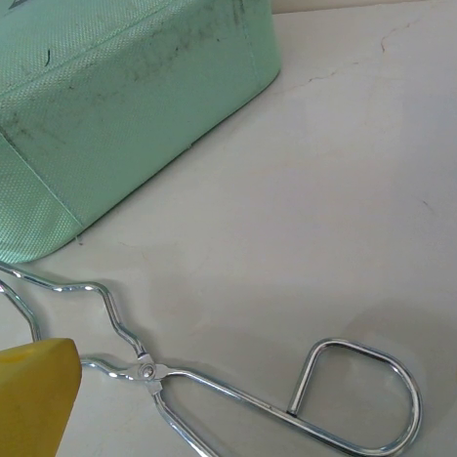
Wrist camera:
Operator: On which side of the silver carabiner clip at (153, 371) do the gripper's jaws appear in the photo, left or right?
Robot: Right
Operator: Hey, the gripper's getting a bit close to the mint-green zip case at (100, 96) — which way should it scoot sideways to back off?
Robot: Right
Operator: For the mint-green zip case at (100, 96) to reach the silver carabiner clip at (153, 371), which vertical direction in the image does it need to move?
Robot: Down
